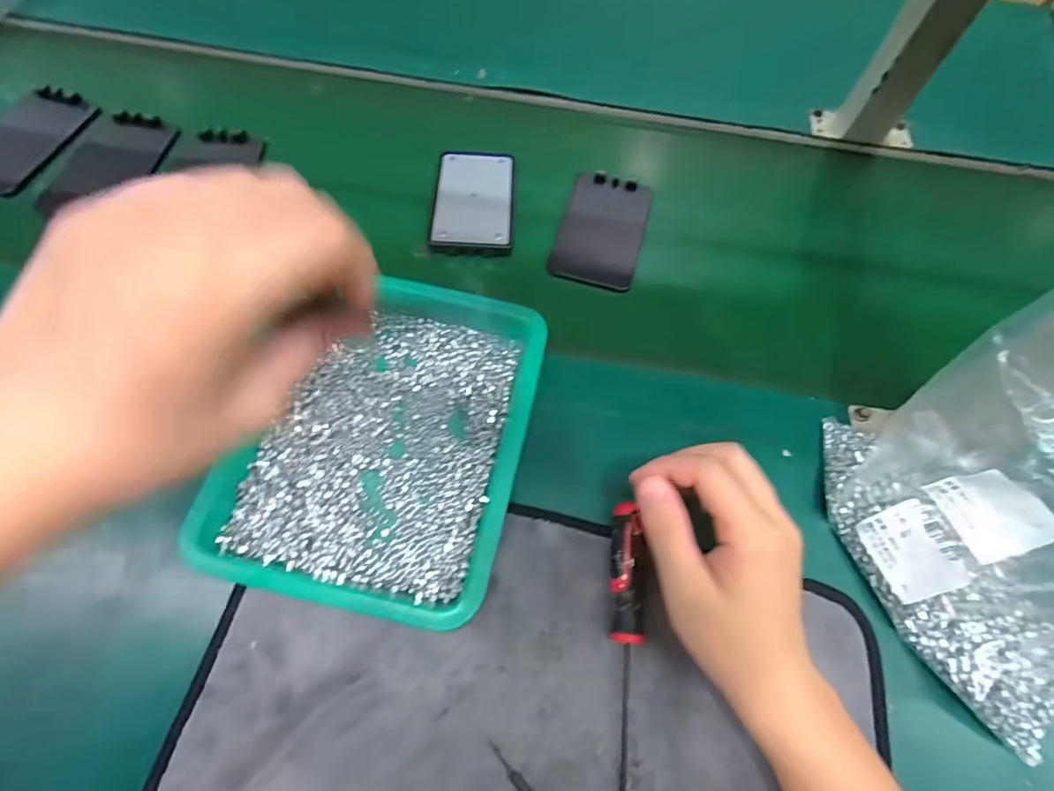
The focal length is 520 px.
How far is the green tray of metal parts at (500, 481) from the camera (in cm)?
34.5
